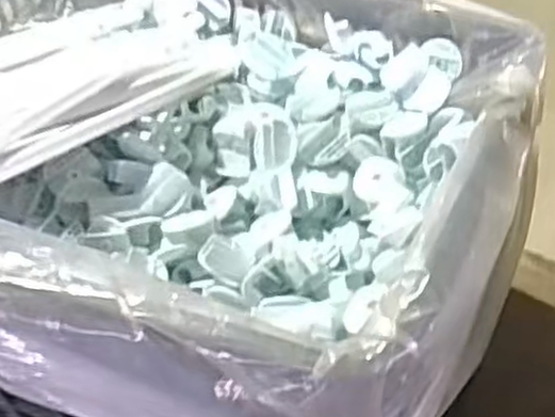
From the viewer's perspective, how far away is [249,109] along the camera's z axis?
2.653 ft

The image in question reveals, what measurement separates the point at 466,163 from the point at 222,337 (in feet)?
0.754

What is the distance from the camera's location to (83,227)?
72.6 centimetres

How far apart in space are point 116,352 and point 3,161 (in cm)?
20.4

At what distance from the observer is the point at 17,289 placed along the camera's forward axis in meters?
0.566

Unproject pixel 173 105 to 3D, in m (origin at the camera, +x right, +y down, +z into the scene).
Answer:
(-0.098, -0.102, 0.796)

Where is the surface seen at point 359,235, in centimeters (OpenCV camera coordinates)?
(7.5, 2.4, 69.2)

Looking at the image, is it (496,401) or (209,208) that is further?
(496,401)

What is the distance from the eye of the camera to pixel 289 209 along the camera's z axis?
712 millimetres

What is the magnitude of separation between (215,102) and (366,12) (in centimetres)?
18.2

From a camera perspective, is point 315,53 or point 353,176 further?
point 315,53

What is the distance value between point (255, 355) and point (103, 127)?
13.33 inches

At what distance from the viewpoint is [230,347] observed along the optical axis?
0.504 m

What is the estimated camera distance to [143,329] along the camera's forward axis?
1.753ft

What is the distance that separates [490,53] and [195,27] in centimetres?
34.3

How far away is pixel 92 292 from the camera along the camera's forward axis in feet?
1.847

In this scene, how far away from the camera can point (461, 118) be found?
70.6 centimetres

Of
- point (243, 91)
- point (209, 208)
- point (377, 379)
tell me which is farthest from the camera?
point (243, 91)

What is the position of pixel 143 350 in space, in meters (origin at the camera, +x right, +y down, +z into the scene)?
(-0.086, 0.095, 0.546)

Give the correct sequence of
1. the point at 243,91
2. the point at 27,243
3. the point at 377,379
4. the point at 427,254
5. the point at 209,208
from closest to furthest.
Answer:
1. the point at 377,379
2. the point at 427,254
3. the point at 27,243
4. the point at 209,208
5. the point at 243,91

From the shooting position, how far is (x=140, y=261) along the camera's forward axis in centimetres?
63.7

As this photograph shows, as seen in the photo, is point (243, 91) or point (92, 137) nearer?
point (92, 137)

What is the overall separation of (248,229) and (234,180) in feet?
0.234
